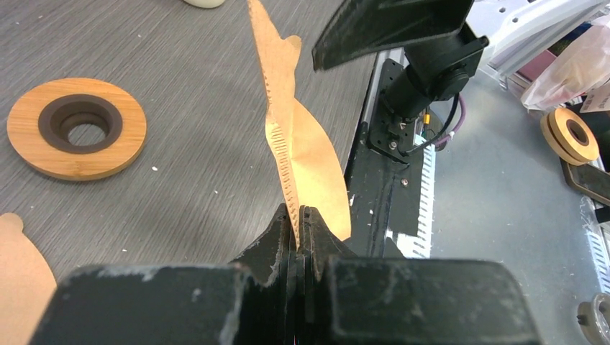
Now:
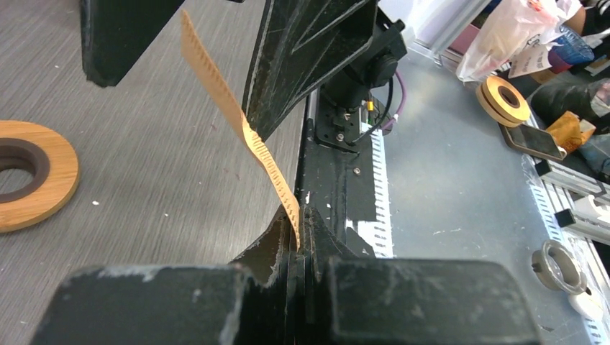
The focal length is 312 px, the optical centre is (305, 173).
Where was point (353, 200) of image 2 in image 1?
[396, 211]
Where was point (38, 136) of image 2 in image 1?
[116, 97]
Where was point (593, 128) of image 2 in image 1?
out of view
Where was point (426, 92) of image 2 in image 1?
[487, 114]
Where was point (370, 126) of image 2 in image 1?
[424, 139]
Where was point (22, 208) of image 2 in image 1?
[94, 162]
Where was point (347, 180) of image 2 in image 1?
[393, 189]
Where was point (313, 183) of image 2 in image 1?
[359, 187]
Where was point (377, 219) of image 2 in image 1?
[418, 235]
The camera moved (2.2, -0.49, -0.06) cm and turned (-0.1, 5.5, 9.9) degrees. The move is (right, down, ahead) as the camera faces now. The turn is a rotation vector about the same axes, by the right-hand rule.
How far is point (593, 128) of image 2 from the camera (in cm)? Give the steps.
Same point in image 1: out of view, so can't triangulate
Estimated depth ≈ 257.5 cm
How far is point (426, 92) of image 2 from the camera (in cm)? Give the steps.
Same point in image 1: (487, 114)
Lens distortion: small
Without the rotation = (487, 114) rotated by (0.1, -5.5, -9.9) degrees = (437, 90)
Shift in x = 437 − 426 = 11 px
Pixels from centre = 437 − 305 = 132 px
Depth = (focal length × move right − pixels from centre × move ahead) / shift = (312 × 2.2 − 132 × (-0.06)) / 11 = (686.4 − (-7.92)) / 11 = 694.32 / 11 = 63.1 cm
